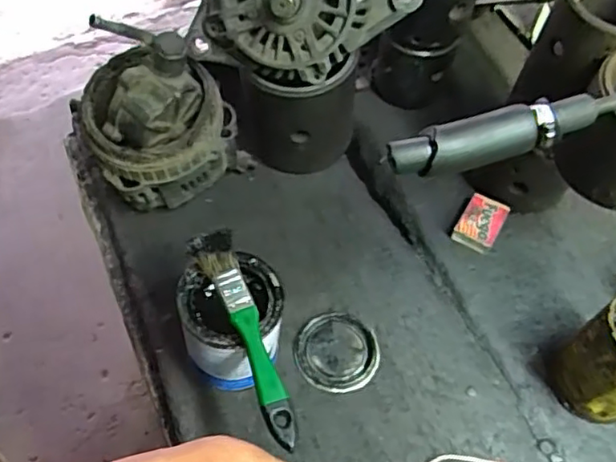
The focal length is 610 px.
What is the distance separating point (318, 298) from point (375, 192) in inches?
5.85

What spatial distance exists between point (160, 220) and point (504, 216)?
348 mm

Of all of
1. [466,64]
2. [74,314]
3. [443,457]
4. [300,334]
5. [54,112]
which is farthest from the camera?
[54,112]

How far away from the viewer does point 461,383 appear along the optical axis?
550 millimetres

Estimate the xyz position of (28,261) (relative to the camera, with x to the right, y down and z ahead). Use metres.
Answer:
(-0.745, 0.080, 1.569)

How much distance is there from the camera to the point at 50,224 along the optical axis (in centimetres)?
160.6

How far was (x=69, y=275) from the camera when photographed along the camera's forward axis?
1.524m

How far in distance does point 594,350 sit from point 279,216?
1.038 ft

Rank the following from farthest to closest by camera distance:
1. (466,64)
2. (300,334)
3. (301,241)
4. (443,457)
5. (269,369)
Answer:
(466,64) → (301,241) → (300,334) → (443,457) → (269,369)

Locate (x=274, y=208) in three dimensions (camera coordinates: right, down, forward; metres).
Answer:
(-0.037, -0.024, 0.656)

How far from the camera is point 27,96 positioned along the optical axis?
223.2cm

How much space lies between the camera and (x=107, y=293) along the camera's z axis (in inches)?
59.08

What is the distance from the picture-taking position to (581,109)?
1.278ft

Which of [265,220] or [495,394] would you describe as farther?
[265,220]

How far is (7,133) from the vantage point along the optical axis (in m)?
1.807

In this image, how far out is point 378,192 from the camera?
67.8cm

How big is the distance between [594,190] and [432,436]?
23.7cm

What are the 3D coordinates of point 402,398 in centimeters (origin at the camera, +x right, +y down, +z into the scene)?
(8.2, 14.7, 54.6)

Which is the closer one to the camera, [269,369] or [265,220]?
[269,369]

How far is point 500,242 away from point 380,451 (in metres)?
0.238

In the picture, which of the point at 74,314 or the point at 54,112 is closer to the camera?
the point at 74,314

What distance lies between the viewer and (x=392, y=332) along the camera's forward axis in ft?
1.884

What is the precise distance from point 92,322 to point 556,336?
1190mm
